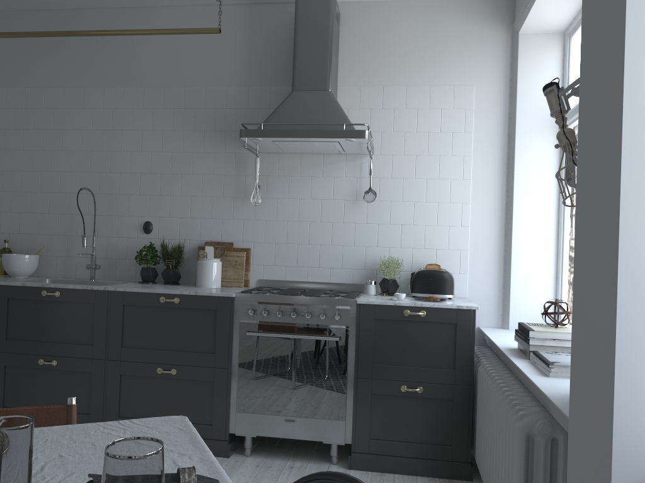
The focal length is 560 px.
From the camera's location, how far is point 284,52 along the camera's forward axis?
13.6 ft

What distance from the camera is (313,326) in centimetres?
347

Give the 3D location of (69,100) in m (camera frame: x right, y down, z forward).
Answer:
(-1.99, -1.11, 4.39)

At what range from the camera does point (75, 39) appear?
4.40 m

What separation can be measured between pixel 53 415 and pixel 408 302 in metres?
2.16

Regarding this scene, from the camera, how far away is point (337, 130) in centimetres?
351

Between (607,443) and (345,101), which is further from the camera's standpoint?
(345,101)

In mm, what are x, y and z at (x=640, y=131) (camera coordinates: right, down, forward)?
(766, -264, 1344)

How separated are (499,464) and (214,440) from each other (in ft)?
5.93

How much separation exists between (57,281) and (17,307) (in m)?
0.46

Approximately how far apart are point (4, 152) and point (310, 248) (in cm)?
260

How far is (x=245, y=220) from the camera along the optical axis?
164 inches

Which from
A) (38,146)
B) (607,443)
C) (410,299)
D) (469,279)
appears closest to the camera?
(607,443)

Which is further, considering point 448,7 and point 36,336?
point 448,7

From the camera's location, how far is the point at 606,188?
1.36 meters

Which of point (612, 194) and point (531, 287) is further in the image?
point (531, 287)

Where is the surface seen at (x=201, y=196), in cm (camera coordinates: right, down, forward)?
(-91, -34, 423)

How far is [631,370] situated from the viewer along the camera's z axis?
1.33 m

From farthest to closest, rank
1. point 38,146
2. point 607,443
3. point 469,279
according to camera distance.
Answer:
point 38,146 > point 469,279 > point 607,443

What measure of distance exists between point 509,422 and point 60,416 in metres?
1.73

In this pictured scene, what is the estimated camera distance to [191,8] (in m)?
4.27

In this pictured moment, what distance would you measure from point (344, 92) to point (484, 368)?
7.14 ft

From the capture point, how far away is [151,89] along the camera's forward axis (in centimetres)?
430
